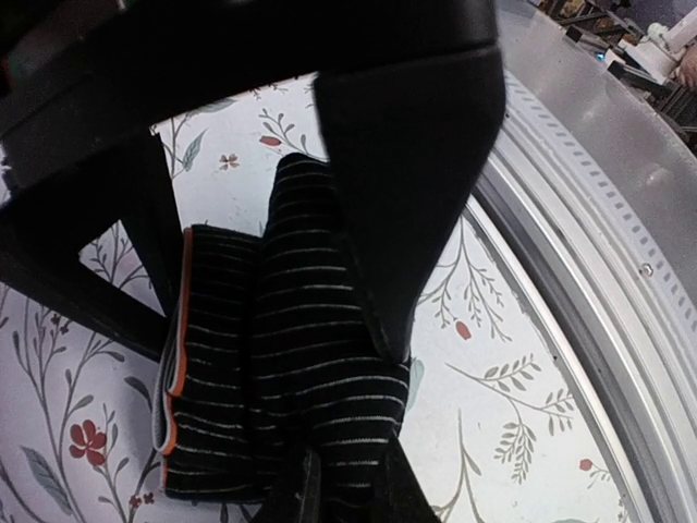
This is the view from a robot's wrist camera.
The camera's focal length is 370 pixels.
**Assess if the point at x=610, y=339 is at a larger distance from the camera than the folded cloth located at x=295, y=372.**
yes

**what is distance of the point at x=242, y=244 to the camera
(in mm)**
about 112 millimetres

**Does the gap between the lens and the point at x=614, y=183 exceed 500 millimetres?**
no

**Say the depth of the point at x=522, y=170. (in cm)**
about 21.8 centimetres

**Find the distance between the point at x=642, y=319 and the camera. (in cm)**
about 17.5 centimetres

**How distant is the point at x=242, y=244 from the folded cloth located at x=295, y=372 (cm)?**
about 4.5 centimetres

